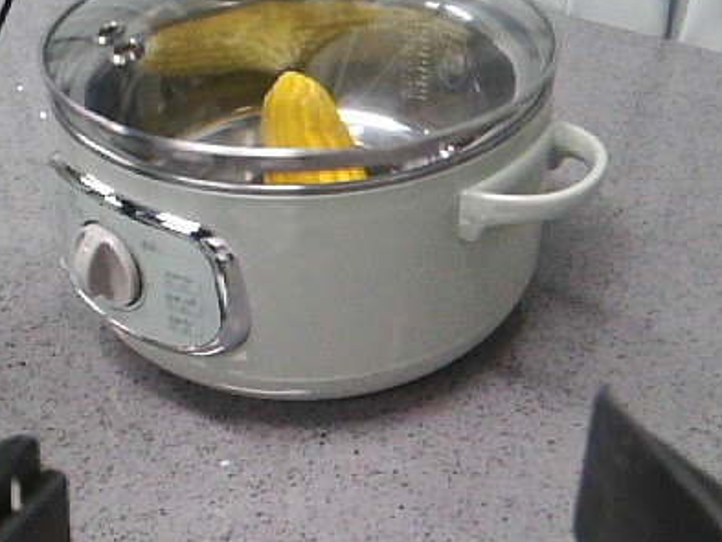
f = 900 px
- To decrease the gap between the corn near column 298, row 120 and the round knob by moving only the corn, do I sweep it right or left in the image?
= left
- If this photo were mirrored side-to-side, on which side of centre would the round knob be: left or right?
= right
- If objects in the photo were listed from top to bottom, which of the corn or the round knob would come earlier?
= the corn
